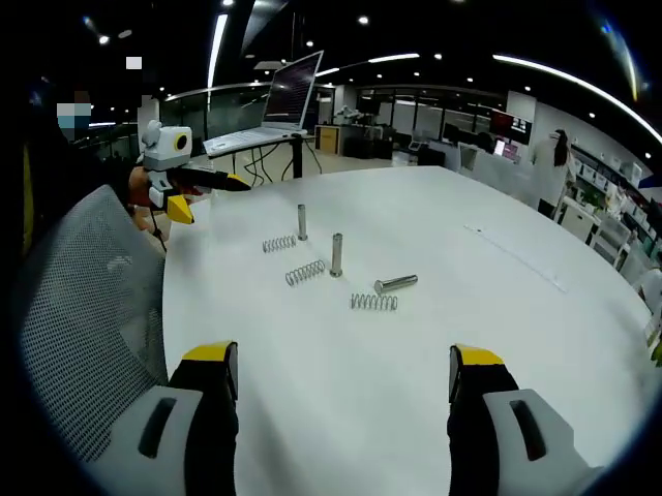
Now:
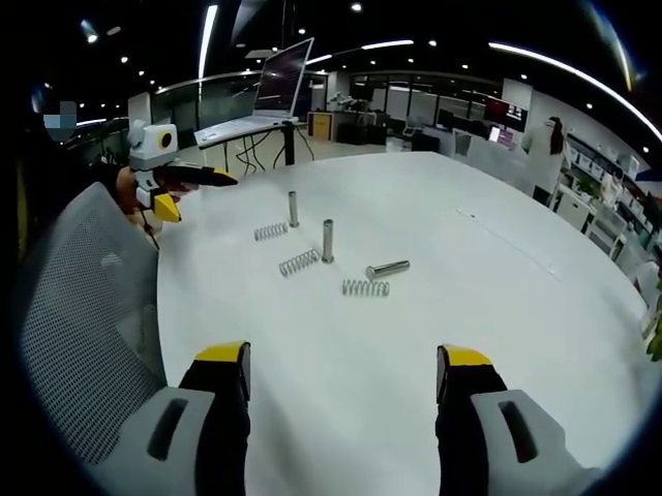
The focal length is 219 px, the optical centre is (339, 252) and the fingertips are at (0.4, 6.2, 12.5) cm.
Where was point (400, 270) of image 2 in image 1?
[408, 284]
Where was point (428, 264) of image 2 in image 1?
[436, 277]
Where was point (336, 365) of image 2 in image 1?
[344, 377]
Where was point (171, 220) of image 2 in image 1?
[184, 222]
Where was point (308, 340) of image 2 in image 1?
[316, 352]
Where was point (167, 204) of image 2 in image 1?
[180, 205]
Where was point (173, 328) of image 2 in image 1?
[179, 333]
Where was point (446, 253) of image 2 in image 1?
[453, 267]
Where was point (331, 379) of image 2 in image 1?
[338, 391]
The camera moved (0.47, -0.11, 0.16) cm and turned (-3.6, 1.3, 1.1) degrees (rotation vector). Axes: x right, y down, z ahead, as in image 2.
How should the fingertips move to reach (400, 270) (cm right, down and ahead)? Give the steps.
Match in image 1: (408, 284)
Lens distortion: small
Without the rotation = (408, 284) rotated by (3.6, -1.3, -1.1) degrees = (403, 269)
Disparity in x = 403 - 400 = 3 px, too small to triangulate
Estimated depth ≈ 27.9 cm
Right of the camera = (x - centre x) · depth / focal length = (400 - 339) · 27.9 / 219 = 7.8 cm
Down from the camera = (y - centre y) · depth / focal length = (270 - 252) · 27.9 / 219 = 2.3 cm
From the fingertips = (right, down, depth) - fingertips = (7.8, 2.3, 27.9) - (0.4, 6.2, 12.5) = (7.4, -3.9, 15.4) cm
Between the fingers? no
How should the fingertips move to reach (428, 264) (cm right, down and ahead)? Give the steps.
Match in image 1: (436, 277)
Lens distortion: small
Without the rotation = (436, 277) rotated by (3.6, -1.3, -1.1) degrees = (430, 261)
Disparity in y = 261 - 264 = -3 px, too small to triangulate
Estimated depth ≈ 29.3 cm
Right of the camera ≈ 12.6 cm
Down from the camera ≈ 1.6 cm
From the fingertips = (right, down, depth) - fingertips = (12.6, 1.6, 29.3) - (0.4, 6.2, 12.5) = (12.2, -4.6, 16.8) cm
Between the fingers? no
